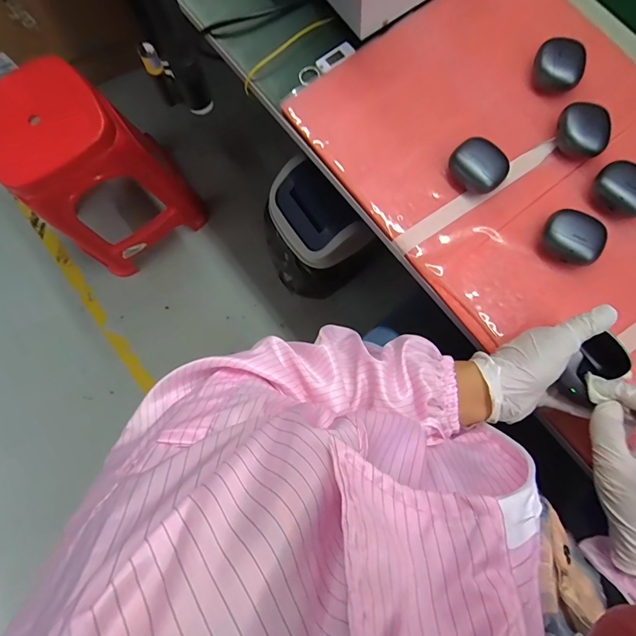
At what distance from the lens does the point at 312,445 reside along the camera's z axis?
147 mm

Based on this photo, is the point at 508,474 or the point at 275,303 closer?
the point at 508,474

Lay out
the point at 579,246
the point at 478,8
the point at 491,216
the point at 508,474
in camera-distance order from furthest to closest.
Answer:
the point at 478,8 → the point at 491,216 → the point at 579,246 → the point at 508,474

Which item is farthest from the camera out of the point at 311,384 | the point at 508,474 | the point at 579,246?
the point at 579,246

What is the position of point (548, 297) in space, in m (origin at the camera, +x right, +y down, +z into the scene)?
(0.230, -0.020, 0.369)

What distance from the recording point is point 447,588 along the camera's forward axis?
5.03 inches

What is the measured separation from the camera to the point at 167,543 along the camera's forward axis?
11.6 centimetres

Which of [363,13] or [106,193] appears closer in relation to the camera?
[363,13]

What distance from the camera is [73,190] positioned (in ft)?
2.970

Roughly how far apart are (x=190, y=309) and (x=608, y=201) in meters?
1.103

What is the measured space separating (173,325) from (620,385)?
3.797 ft

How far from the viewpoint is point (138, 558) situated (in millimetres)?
110

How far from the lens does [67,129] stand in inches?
33.28

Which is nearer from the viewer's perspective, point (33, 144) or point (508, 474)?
point (508, 474)

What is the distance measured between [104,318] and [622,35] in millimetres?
1308

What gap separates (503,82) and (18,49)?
4.586ft

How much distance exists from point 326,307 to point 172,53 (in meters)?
0.791

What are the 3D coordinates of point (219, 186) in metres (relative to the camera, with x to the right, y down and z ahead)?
(-0.322, -0.432, 1.271)

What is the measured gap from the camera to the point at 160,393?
30.4cm

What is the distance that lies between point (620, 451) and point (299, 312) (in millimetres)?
942

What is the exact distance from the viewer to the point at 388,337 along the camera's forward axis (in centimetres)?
52.4

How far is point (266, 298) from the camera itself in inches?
46.62

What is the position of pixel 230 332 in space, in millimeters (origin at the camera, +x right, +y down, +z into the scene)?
(-266, 42, 1194)
